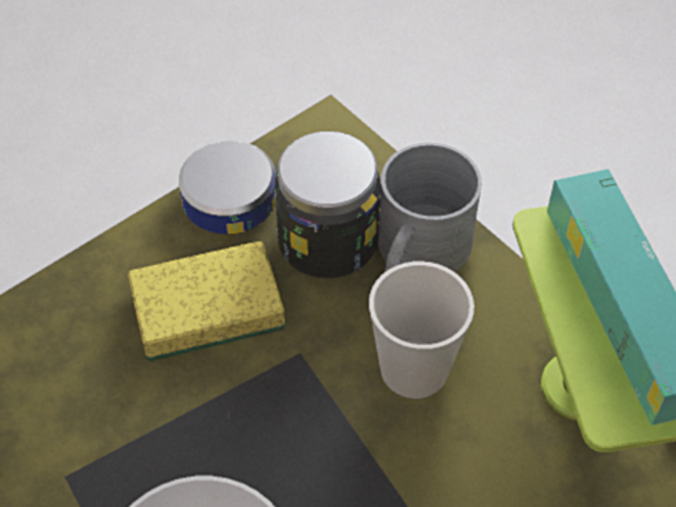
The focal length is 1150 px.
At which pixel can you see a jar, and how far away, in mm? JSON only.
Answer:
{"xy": [327, 205], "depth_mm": 892}

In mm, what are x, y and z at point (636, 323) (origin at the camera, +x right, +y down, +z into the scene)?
(201, 47, 770)

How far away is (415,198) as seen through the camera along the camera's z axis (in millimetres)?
1006

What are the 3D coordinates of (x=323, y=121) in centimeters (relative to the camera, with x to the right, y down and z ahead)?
(-1.4, -12.5, 107.8)

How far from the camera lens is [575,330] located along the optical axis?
2.667 feet

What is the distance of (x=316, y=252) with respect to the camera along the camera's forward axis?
0.936 metres

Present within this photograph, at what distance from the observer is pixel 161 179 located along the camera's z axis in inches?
79.18

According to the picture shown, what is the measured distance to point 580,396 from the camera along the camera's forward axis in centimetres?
78.1

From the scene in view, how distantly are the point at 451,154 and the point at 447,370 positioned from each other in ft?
0.615

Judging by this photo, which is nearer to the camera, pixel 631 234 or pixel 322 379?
pixel 631 234

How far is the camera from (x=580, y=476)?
2.836ft

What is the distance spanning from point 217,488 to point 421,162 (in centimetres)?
32.4

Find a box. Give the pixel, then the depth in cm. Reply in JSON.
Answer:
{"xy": [634, 298], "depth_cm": 78.2}

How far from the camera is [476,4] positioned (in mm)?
2285

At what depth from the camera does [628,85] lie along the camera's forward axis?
2.151 meters

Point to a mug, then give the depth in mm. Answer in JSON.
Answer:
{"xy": [429, 193], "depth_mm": 1001}

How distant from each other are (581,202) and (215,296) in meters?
0.301

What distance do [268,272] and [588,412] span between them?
29.5 centimetres
